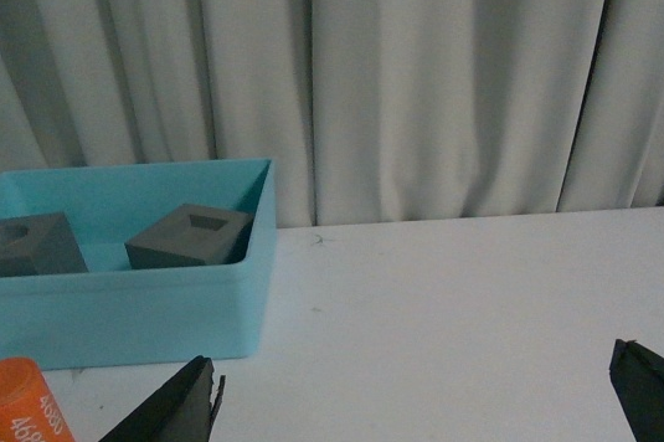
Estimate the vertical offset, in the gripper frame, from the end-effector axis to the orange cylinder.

7.1 inches down

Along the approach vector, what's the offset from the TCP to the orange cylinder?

around 5.4 inches

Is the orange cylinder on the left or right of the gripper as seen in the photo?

left

